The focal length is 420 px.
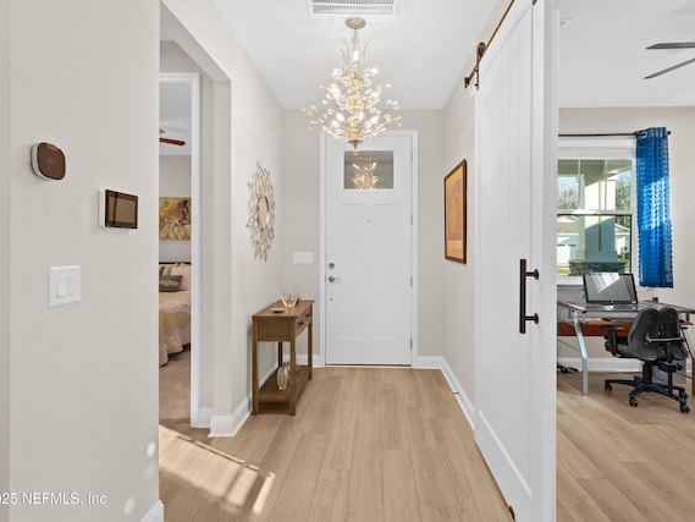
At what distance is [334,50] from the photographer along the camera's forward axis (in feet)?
10.3

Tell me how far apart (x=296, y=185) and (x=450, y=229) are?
1708 mm

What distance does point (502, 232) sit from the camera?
2.16m

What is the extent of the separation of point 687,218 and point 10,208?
5.54m

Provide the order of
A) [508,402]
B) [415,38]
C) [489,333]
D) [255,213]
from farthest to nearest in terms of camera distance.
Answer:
[255,213]
[415,38]
[489,333]
[508,402]

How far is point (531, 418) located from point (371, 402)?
1902 mm

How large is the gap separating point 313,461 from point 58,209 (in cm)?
192

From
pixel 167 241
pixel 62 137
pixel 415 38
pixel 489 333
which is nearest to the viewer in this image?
pixel 62 137

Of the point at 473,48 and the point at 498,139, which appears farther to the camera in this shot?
the point at 473,48

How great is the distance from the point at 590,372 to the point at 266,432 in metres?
3.48

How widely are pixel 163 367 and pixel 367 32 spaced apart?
3682mm

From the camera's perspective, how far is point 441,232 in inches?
173

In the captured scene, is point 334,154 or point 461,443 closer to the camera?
point 461,443

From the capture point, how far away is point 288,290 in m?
4.54

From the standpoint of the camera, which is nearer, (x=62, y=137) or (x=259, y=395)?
(x=62, y=137)

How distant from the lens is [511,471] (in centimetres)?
195

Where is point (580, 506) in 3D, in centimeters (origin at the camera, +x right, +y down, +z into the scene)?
(116, 122, 203)

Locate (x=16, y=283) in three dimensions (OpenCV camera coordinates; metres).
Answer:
(-0.88, 0.06, 1.14)

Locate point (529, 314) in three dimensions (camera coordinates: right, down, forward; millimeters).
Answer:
(779, 230, 1757)

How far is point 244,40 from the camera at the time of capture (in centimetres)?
302

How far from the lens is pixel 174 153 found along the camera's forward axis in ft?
21.2

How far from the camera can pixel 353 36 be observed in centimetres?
288

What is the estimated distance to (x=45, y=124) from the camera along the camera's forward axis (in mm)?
1245
